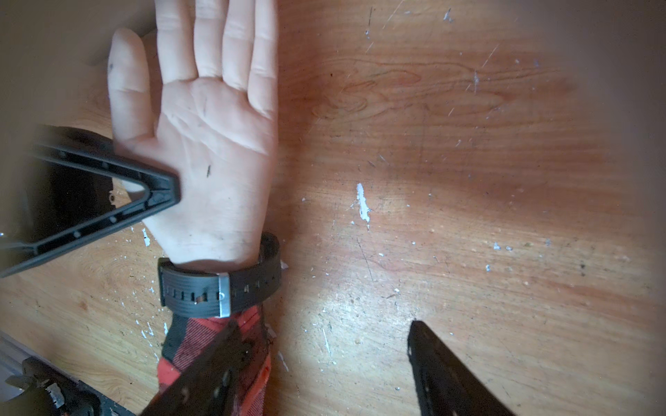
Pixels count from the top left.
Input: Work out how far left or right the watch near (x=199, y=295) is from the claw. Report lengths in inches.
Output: From here, 3.0 inches left.
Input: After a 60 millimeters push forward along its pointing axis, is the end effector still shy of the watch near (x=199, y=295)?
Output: No
